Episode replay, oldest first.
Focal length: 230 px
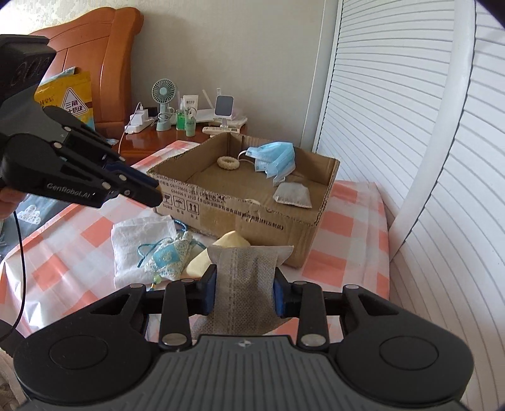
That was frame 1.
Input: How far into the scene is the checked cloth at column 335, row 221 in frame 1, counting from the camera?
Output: The camera is 39.0 centimetres from the checked cloth at column 335, row 221 in frame 1.
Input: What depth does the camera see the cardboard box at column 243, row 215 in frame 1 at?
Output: Depth: 28.9 centimetres.
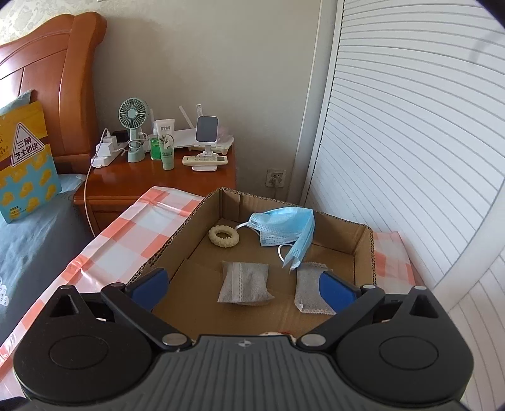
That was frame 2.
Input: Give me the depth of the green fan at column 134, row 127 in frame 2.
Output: Approximately 65.9 centimetres.
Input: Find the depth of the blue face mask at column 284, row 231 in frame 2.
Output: The camera is 34.2 centimetres from the blue face mask at column 284, row 231 in frame 2.
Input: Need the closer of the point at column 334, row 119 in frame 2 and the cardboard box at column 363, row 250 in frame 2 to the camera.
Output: The cardboard box at column 363, row 250 in frame 2 is in front.
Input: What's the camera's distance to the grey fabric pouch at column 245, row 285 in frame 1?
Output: 12.6 centimetres from the camera.
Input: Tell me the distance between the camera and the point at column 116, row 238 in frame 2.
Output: It's 36.4 centimetres away.
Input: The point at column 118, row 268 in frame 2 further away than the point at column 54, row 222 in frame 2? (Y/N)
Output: N
